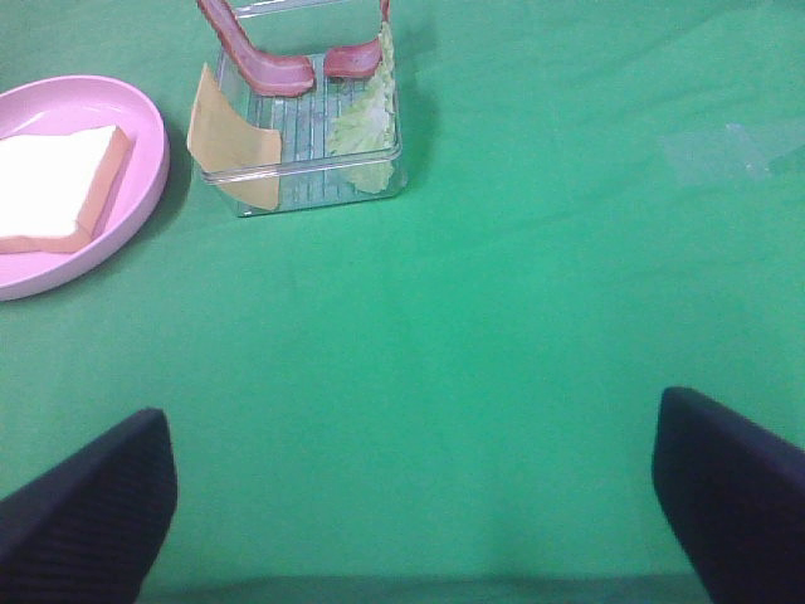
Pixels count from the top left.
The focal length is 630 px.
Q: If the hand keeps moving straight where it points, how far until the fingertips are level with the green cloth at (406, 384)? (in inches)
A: 8.3
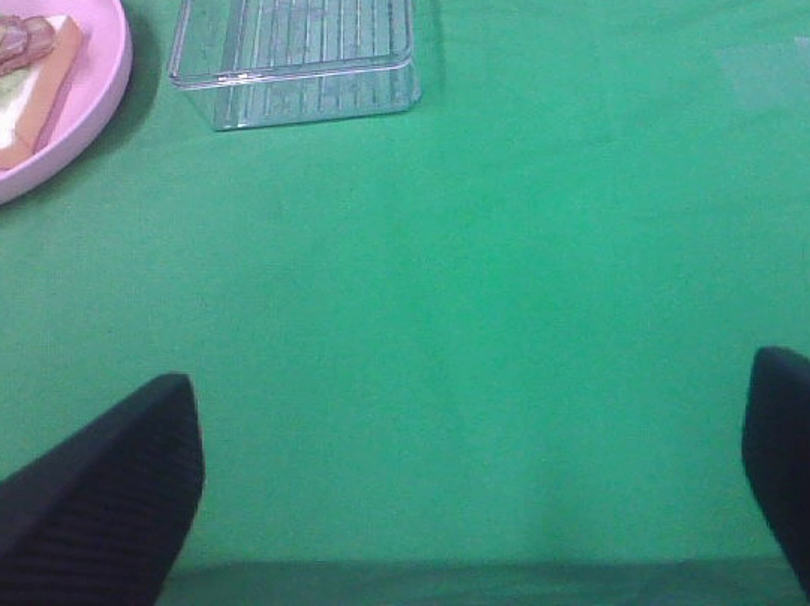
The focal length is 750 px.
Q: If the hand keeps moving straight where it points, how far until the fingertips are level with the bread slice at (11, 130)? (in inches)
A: 12.3
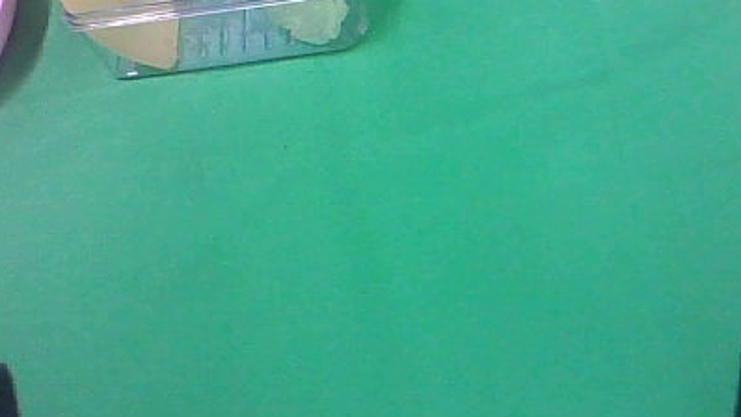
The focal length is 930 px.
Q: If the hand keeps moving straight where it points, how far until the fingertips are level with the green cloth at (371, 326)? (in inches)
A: 8.3
